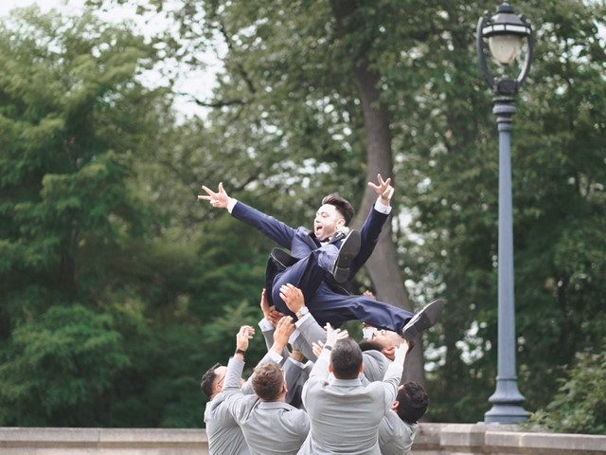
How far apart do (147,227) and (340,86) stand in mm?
5293

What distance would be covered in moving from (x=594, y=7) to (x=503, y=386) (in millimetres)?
15377

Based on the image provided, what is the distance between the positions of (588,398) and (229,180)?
23.2 metres

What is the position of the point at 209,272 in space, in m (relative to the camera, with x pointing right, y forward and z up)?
(-2.16, 37.40, -1.04)

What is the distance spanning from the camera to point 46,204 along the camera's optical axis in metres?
33.0

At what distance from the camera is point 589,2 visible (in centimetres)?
3135

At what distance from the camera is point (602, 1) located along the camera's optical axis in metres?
31.2

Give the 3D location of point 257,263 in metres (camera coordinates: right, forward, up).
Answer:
(-1.07, 37.75, -0.83)

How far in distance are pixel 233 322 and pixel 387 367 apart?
23352 millimetres

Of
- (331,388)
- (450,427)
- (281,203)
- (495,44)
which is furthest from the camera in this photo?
(281,203)

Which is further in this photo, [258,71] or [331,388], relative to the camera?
[258,71]

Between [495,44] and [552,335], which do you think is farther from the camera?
[552,335]

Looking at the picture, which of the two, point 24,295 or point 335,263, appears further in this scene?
point 24,295

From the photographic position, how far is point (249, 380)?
10854 millimetres

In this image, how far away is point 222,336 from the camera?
34.8 metres

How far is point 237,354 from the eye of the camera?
11.0 metres

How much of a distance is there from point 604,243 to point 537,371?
3.41 m

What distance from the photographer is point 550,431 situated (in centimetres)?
1724

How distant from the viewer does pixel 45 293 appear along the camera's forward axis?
34484 millimetres

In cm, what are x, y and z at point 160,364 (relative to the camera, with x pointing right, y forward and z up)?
(-321, 3642, -309)

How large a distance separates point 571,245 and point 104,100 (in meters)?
10.9

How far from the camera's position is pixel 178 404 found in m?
35.6

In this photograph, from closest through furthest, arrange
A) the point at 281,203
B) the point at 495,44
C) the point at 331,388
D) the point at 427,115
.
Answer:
1. the point at 331,388
2. the point at 495,44
3. the point at 427,115
4. the point at 281,203
